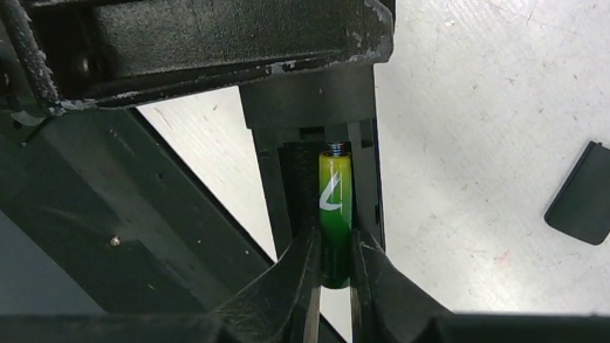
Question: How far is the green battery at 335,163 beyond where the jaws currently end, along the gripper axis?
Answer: 1 cm.

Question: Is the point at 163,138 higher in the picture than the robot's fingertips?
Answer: Yep.

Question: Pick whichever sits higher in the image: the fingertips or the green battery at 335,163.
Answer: The green battery at 335,163.

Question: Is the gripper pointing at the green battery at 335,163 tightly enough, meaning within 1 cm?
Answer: Nope.

